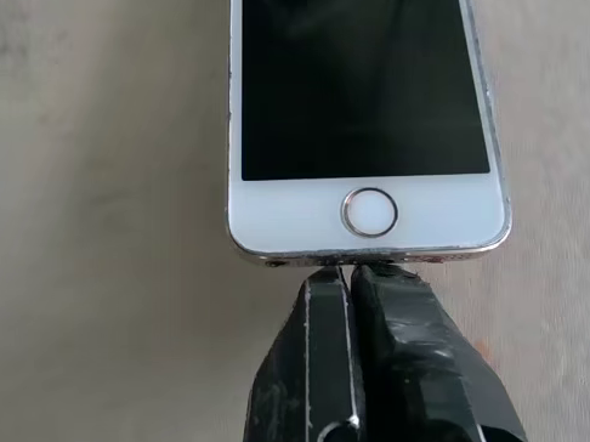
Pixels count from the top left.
Question: Which one's nearer, point (x=295, y=159) or point (x=585, y=147)?
Answer: Point (x=295, y=159).

Question: Point (x=60, y=17) vs point (x=397, y=251): is the first one nearer the camera?
Answer: Nope.

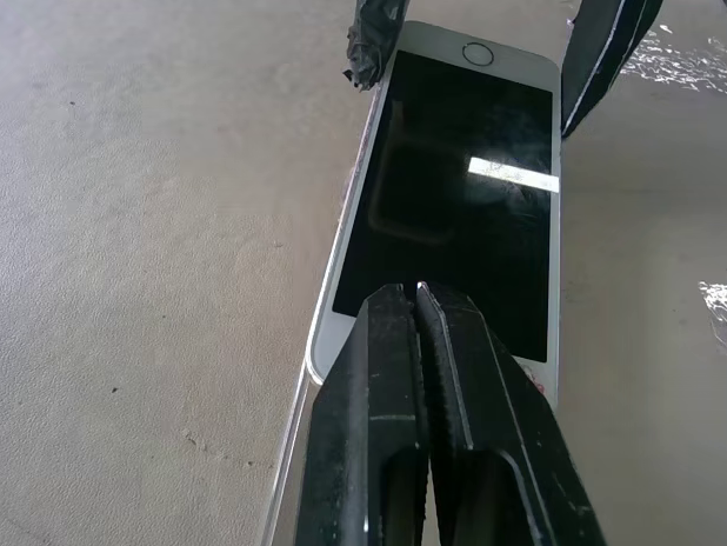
Question: Which one's nearer, point (x=92, y=298) or point (x=331, y=135)?
Answer: Point (x=92, y=298).

Question: Point (x=718, y=55) vs point (x=249, y=51): is the first one nearer the camera?
Answer: Nope.

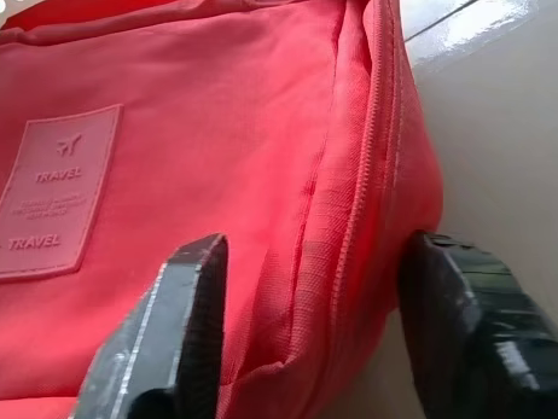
Question: Which one's nearer, point (x=358, y=296) or point (x=255, y=16)?
Answer: Point (x=358, y=296).

Question: Point (x=10, y=203) vs point (x=83, y=246): is the first one nearer the camera?
Answer: Nope.

